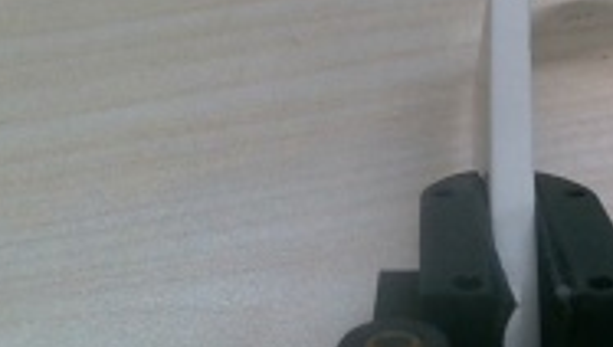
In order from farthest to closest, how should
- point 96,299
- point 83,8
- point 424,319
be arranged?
1. point 83,8
2. point 96,299
3. point 424,319

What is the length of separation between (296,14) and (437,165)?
0.043 meters

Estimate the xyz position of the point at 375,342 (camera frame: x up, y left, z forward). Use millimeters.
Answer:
(-17, -7, 72)

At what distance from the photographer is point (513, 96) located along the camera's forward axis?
0.299 ft

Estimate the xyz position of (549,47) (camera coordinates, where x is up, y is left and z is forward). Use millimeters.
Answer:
(27, -52, 147)

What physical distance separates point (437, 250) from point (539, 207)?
16mm

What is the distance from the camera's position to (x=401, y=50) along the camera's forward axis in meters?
0.147

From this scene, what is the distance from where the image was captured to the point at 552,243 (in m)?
0.080

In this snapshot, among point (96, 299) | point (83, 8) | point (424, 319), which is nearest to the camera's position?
point (424, 319)

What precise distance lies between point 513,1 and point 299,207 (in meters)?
0.059

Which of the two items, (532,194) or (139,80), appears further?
(139,80)

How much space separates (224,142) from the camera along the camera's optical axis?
141 mm

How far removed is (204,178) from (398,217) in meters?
0.037

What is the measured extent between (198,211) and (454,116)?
2.08 inches

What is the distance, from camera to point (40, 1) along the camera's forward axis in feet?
0.500

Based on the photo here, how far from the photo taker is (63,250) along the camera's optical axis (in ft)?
0.441

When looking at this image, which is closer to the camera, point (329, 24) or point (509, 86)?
point (509, 86)

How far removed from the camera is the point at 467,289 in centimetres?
7.6

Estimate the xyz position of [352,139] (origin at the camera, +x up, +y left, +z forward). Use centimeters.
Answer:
(0.7, -0.9, 14.0)

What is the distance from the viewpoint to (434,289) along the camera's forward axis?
0.245ft

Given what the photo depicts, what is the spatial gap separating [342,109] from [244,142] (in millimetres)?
20

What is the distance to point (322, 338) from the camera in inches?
5.01

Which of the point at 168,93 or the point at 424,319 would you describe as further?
the point at 168,93
